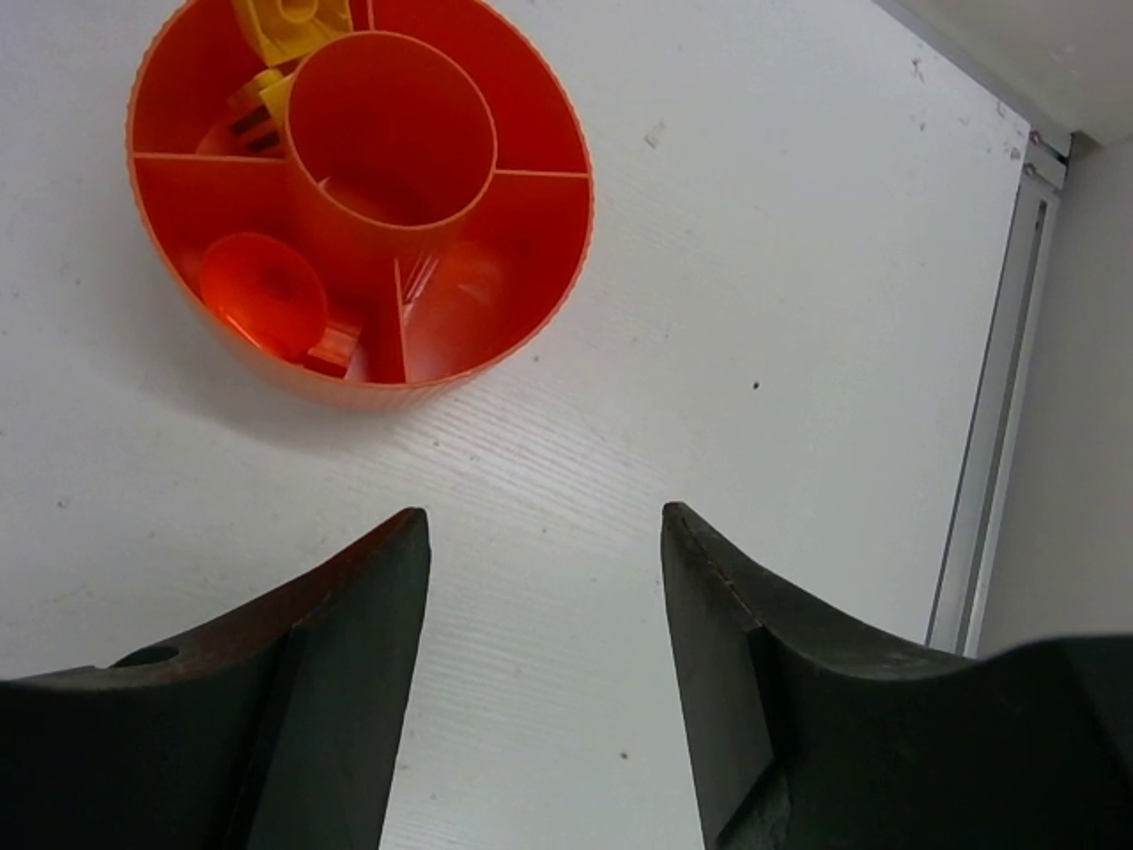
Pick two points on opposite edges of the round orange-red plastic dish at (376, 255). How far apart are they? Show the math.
True span ≈ 14.5 cm
Opposite edges: (137, 203), (592, 203)
Span in pixels = 592 - 137 = 455 px
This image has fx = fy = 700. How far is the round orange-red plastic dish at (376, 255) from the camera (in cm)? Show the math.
Depth = focal length * true span / span in pixels = 700 * 14.5 / 455 = 22.3 cm
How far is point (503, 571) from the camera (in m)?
0.325
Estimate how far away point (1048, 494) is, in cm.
46.7
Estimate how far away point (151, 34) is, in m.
0.292
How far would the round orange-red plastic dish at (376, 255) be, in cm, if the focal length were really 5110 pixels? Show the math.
Depth = focal length * true span / span in pixels = 5110 * 14.5 / 455 = 162.8 cm
